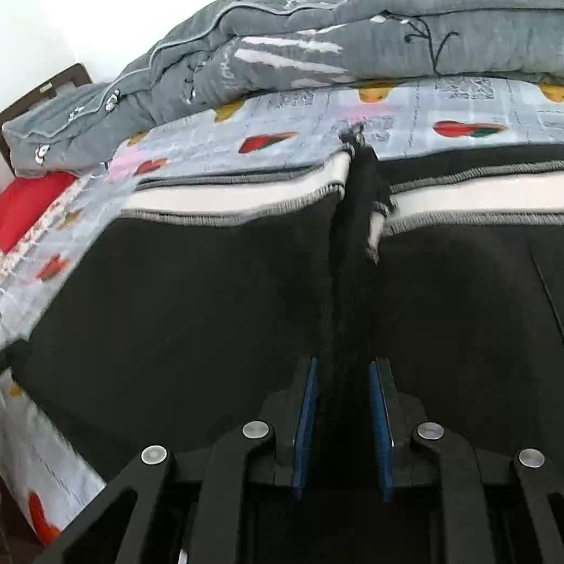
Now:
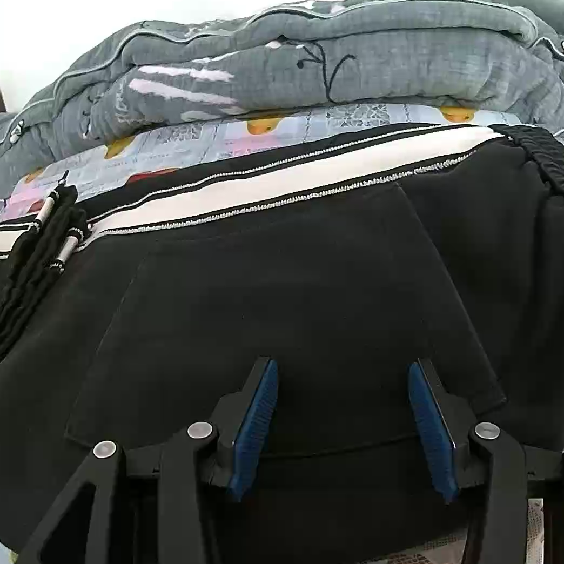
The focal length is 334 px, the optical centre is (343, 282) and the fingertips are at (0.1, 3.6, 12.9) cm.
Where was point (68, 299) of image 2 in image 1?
[207, 264]
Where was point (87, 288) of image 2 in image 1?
[226, 257]
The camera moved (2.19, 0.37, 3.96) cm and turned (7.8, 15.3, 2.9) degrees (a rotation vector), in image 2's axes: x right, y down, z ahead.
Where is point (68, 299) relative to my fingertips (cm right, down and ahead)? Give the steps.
Match in image 1: (207, 264)
Lens distortion: too large to triangulate
Depth ≈ 15.4 cm
Right of the camera ≈ -16.9 cm
Down from the camera ≈ 1.0 cm
From the fingertips = (right, down, depth) − fingertips = (-16.9, 1.0, 15.4) − (0.1, 3.6, 12.9) = (-17.0, -2.6, 2.5) cm
Is that point where the fingertips would close? no
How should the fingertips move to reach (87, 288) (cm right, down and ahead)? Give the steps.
Match in image 1: (226, 257)
Lens distortion: too large to triangulate
Depth ≈ 16.1 cm
Right of the camera ≈ -15.7 cm
Down from the camera ≈ 0.3 cm
From the fingertips = (right, down, depth) − fingertips = (-15.7, 0.3, 16.1) − (0.1, 3.6, 12.9) = (-15.8, -3.3, 3.2) cm
Is that point where the fingertips would close? no
